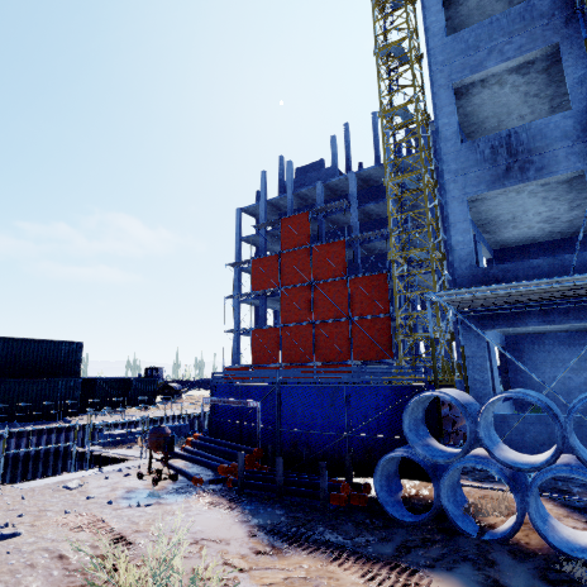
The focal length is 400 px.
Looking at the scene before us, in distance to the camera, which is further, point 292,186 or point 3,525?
point 292,186

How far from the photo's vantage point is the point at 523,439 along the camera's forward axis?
10606 mm

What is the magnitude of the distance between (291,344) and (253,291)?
7910 mm

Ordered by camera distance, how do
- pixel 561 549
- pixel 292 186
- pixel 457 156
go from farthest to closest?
pixel 292 186
pixel 457 156
pixel 561 549

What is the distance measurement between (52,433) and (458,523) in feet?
73.4

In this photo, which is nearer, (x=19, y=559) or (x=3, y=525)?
(x=19, y=559)

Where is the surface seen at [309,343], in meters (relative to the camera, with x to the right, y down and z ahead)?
(1.49, 4.86, 40.20)

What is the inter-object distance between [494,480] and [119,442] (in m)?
12.9

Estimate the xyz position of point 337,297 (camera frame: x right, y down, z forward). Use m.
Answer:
(4.15, 0.36, 39.27)

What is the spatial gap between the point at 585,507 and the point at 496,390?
6935 mm

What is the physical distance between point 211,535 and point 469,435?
4673 mm

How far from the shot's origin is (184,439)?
56.2 feet

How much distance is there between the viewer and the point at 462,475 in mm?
9877

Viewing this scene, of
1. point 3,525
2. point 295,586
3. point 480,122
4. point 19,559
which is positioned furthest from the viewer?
point 480,122

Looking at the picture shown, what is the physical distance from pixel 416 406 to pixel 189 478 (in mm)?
5939

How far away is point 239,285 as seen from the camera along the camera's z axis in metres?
49.7

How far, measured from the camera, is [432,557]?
6.22m

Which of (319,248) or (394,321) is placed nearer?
(394,321)

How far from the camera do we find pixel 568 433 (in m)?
6.26

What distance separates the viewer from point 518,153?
11.7 meters

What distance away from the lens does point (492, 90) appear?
14.2 metres

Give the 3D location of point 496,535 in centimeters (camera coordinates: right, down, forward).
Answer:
(316, 377, 656)

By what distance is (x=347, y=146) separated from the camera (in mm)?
53309
